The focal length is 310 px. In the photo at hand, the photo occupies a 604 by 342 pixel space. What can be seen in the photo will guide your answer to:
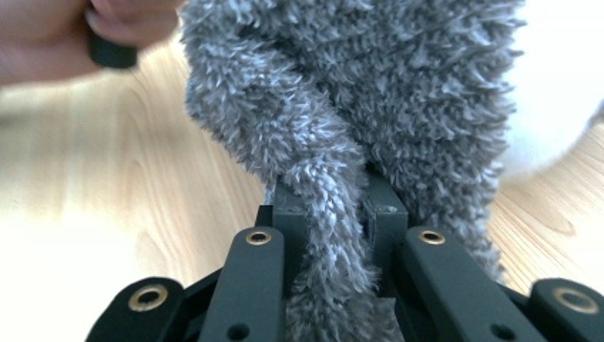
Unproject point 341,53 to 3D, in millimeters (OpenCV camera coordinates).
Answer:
(11, -32, 85)

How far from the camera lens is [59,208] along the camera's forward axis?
0.198 meters

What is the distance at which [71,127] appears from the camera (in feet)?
0.796

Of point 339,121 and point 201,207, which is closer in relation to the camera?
point 339,121

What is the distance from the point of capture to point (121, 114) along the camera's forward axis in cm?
24.8

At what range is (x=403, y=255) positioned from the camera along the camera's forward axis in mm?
71

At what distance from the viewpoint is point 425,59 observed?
0.077m

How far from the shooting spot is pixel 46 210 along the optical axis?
7.79 inches

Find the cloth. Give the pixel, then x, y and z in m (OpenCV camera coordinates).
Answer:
(398,91), at (0.026, -0.021, 0.083)

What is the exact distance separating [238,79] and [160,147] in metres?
0.165

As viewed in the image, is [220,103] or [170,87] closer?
[220,103]

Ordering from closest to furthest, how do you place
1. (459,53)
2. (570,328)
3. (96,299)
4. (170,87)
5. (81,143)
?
(570,328) → (459,53) → (96,299) → (81,143) → (170,87)

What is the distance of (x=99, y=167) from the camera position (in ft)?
0.711

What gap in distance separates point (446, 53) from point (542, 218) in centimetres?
15.3

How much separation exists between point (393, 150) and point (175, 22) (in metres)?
0.133

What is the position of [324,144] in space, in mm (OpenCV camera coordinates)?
(6, -7, 83)

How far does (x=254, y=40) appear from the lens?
85 millimetres
